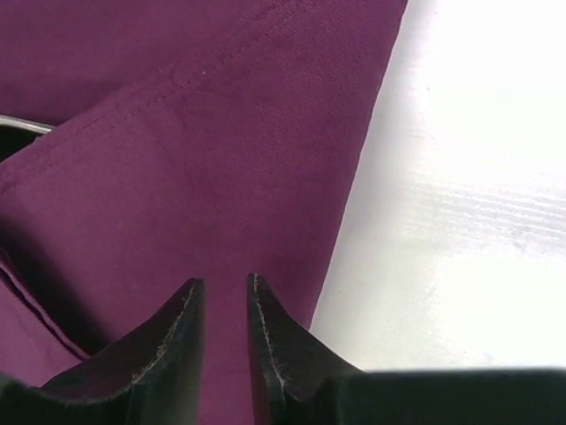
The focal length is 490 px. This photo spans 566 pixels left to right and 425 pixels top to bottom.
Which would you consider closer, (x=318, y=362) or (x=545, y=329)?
(x=318, y=362)

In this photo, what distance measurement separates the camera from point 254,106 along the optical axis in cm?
18.4

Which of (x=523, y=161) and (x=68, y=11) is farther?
(x=68, y=11)

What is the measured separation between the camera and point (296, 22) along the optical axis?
176mm

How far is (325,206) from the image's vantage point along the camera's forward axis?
0.630ft

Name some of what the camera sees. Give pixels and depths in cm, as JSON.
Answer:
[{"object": "white table", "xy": [510, 173], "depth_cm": 20.0}, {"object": "drape", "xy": [154, 50], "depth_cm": 21.7}]

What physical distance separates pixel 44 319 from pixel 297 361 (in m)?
0.146

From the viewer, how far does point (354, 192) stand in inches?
8.44

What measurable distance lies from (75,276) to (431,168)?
6.20 inches

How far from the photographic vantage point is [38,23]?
22.6cm

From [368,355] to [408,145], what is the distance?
97 mm

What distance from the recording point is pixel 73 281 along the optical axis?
20.3 cm

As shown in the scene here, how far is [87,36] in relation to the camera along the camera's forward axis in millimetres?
222

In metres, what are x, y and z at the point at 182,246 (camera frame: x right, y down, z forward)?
(-0.042, 0.014, 0.200)

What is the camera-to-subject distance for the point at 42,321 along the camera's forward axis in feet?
0.621

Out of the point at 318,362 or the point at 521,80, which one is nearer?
the point at 318,362

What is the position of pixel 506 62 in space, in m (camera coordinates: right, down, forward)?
(0.085, -0.057, 0.193)
